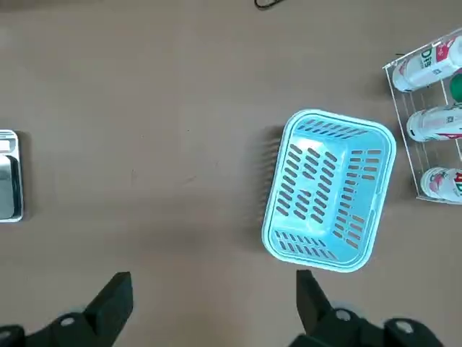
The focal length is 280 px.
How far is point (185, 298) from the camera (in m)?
0.654
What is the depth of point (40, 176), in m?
0.632
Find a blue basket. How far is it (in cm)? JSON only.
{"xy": [328, 189], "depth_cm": 63.9}
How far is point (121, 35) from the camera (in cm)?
61.1
